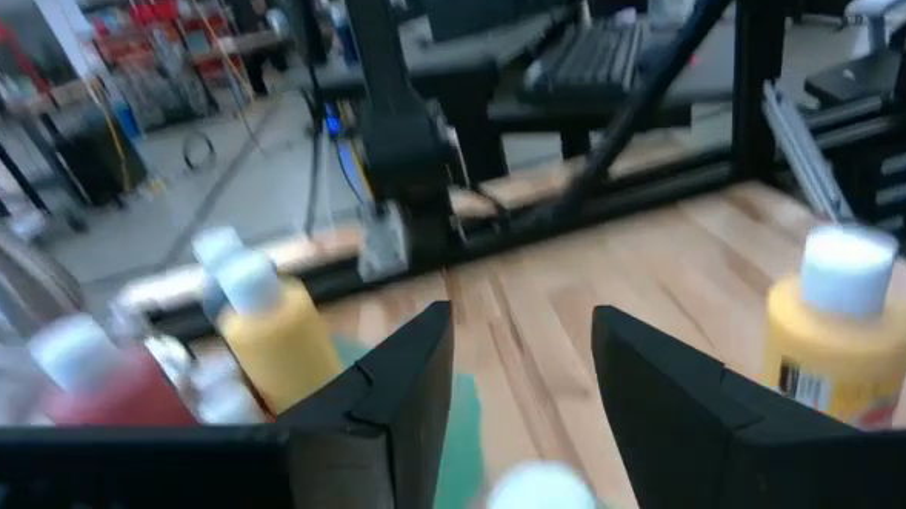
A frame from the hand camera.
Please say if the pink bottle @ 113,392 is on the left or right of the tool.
left
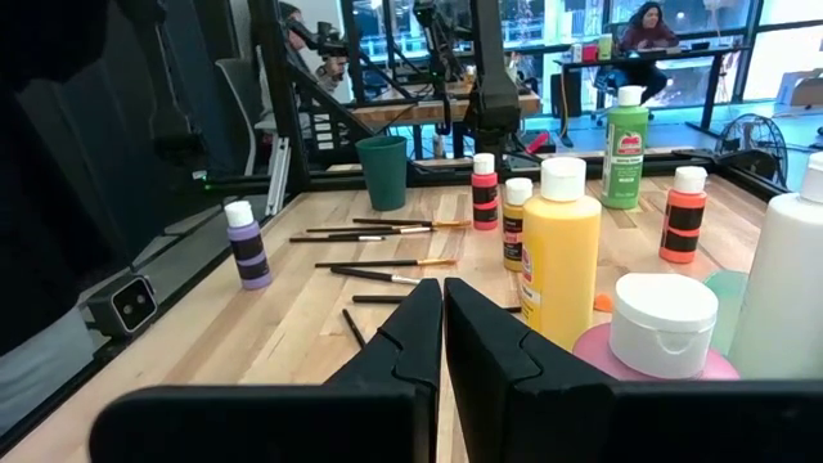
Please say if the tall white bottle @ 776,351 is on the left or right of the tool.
right
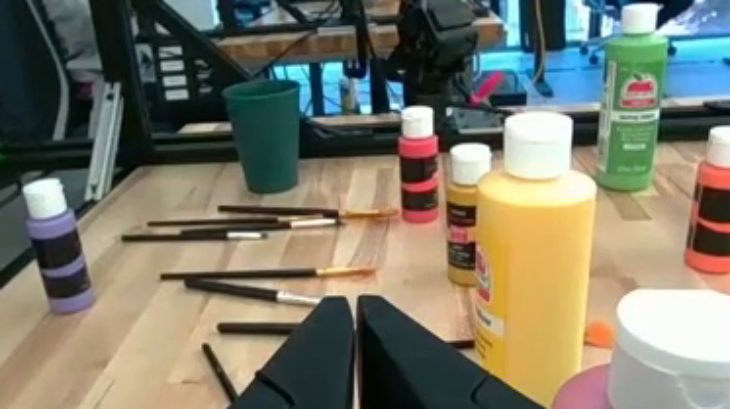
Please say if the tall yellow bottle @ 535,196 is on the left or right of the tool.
right
